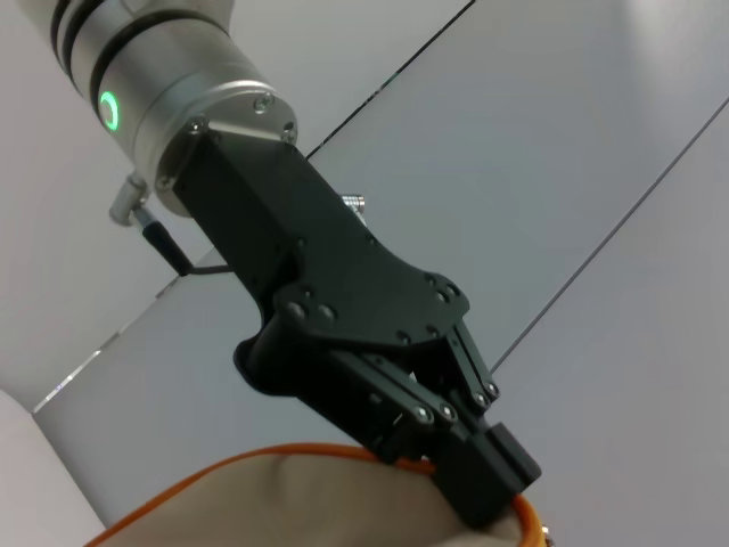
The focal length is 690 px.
1. What's the depth of the point at (x=584, y=103) in this frame? A rough figure will do.
Approximately 70cm
2. The point at (x=268, y=136) is it farther from camera than the point at (x=481, y=122)?
Nope
3. Is the point at (x=112, y=268) farther from the camera than the point at (x=484, y=399), or is it the other way around?
The point at (x=112, y=268)
4. how far is it the point at (x=112, y=268) to the point at (x=584, y=103)
A rough figure will do.
Approximately 53cm
5. Compute the norm of the vector from the point at (x=268, y=136) to the point at (x=246, y=272). A rough figure will do.
Approximately 6cm
6. Which one is closer up, the point at (x=246, y=272) or the point at (x=533, y=140)?
The point at (x=246, y=272)
7. How far do you reckon the point at (x=484, y=399) is from the point at (x=533, y=140)? A rough figure will do.
Approximately 55cm
